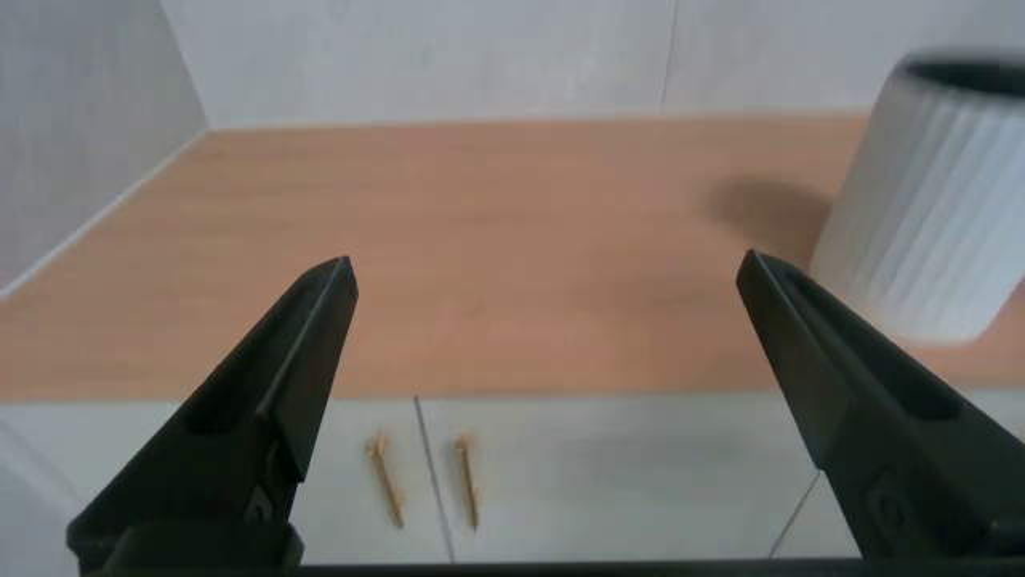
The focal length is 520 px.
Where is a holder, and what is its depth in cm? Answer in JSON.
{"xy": [939, 202], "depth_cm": 37.7}
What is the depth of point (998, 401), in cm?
43.4
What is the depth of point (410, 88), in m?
0.849
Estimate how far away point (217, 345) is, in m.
0.456
